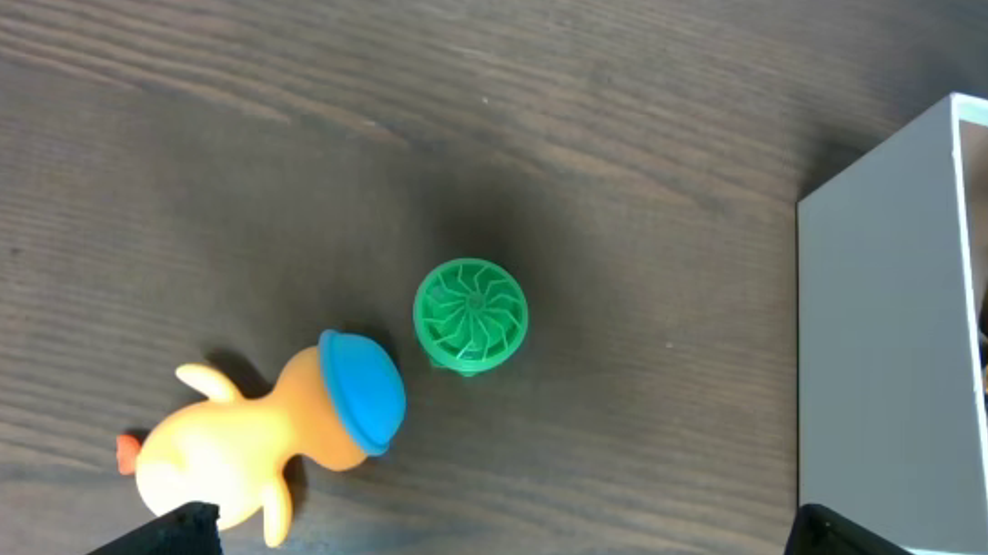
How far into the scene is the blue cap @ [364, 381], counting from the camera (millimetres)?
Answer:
231 millimetres
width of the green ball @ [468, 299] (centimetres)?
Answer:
5.1 centimetres
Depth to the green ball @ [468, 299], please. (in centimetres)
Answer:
26.4 centimetres
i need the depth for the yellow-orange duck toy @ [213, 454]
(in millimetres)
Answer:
213 millimetres
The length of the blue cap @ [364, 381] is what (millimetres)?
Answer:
46 millimetres
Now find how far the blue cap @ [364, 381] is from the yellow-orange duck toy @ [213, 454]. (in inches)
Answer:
2.3 inches
